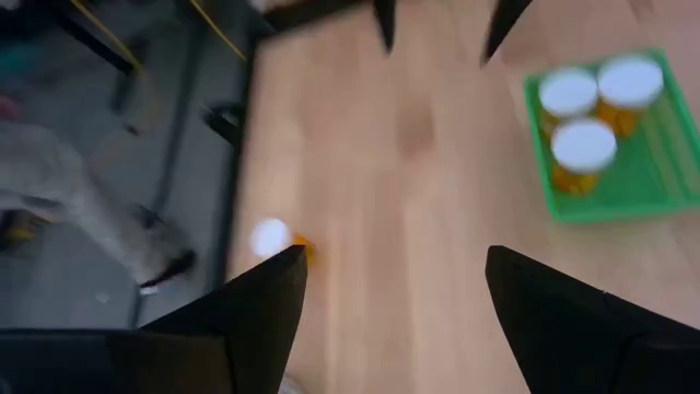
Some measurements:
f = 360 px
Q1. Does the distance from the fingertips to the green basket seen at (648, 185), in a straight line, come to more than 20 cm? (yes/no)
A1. Yes

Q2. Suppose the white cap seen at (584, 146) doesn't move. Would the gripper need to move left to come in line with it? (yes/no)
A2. No

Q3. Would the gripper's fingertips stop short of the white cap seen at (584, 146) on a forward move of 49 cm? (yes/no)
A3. No

